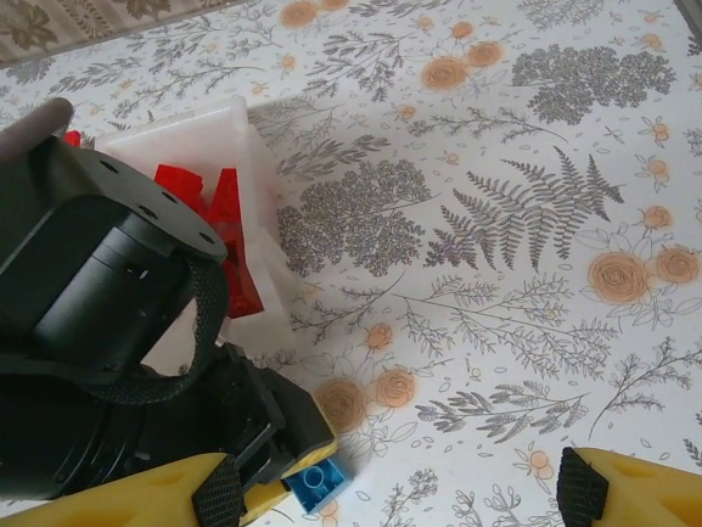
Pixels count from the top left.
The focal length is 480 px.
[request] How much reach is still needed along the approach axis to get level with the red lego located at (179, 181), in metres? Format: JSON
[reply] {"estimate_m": 0.299}
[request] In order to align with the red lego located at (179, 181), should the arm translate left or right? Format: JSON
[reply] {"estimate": "left"}
